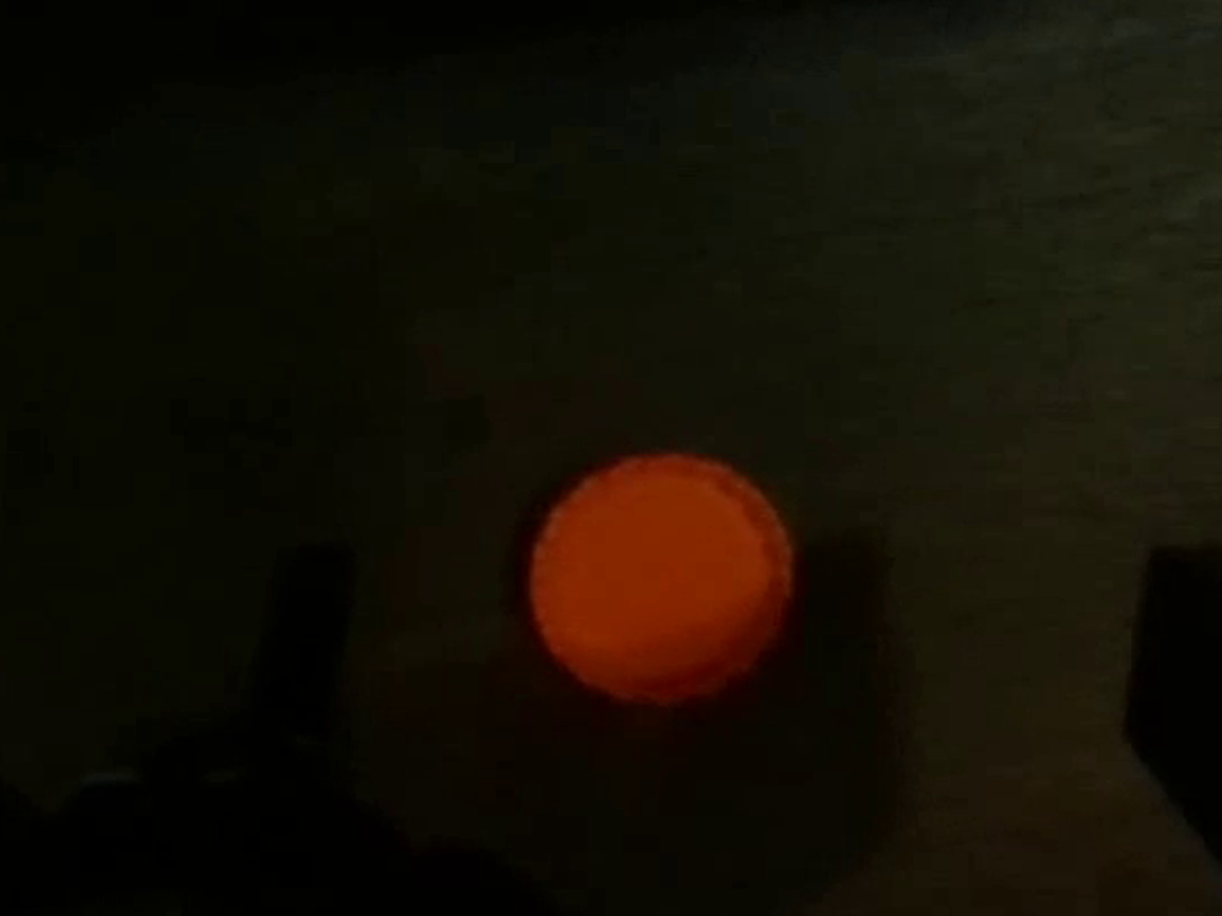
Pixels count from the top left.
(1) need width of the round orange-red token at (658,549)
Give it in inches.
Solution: Roughly 1.3 in.
